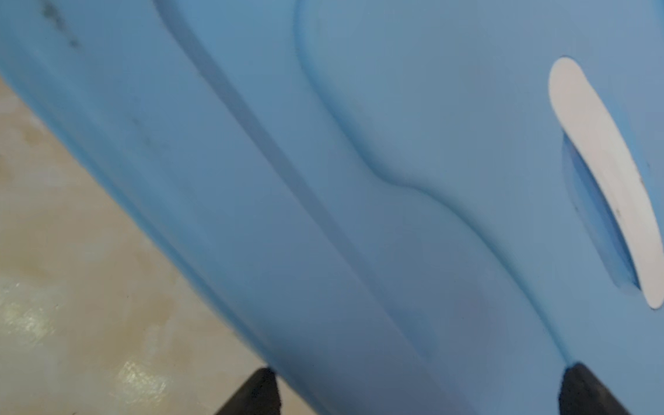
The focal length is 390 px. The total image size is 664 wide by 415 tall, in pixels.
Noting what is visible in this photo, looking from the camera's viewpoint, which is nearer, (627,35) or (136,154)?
(136,154)

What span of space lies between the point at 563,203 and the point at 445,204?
0.182 ft

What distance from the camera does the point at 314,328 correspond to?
0.088 metres

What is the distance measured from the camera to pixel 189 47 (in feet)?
0.258

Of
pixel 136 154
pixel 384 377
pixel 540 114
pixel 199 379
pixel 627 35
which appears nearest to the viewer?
pixel 136 154

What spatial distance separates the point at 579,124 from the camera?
0.127m

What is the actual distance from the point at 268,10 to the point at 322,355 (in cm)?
7.0

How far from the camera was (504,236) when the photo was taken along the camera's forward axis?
4.49 inches

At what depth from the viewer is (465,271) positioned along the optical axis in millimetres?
108

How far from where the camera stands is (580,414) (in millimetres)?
78

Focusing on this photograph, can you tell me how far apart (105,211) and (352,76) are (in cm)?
19.0

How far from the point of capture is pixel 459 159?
107mm

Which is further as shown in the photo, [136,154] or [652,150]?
[652,150]

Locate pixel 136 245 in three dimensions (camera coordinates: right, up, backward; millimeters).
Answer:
(-101, -17, -243)

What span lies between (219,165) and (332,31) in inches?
1.51

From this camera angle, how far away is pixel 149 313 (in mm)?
246

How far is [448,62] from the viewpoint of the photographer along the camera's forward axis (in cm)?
10.5

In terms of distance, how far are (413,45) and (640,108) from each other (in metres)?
0.131

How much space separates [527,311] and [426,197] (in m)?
0.053

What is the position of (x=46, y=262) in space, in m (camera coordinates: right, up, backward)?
(-0.134, -0.023, -0.229)

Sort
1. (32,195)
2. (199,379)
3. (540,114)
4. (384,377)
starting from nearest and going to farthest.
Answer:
(384,377) → (540,114) → (32,195) → (199,379)

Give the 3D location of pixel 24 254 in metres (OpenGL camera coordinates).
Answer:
(-0.141, -0.018, -0.225)

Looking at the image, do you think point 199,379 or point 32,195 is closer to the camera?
point 32,195
